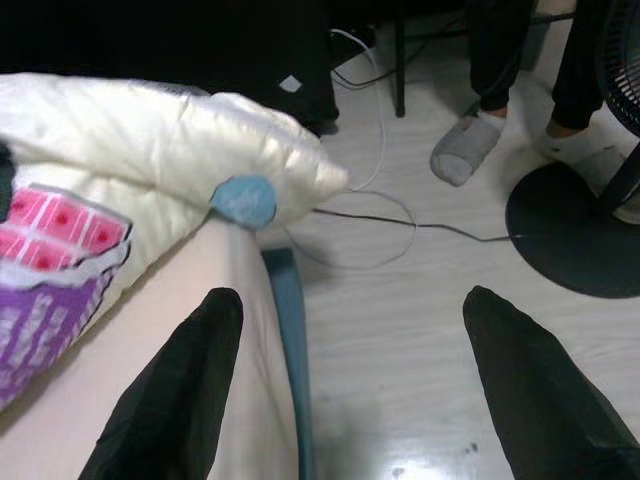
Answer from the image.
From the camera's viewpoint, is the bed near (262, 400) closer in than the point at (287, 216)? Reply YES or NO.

YES

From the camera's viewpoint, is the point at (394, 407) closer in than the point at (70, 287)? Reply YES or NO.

NO

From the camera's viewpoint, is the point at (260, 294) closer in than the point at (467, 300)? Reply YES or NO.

NO

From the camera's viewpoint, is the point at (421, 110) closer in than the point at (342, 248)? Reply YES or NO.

NO

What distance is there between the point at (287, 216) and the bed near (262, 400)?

~19.1 cm

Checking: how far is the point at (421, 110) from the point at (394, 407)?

~73.4 cm

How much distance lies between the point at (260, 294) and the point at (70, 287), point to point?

~18.2 cm

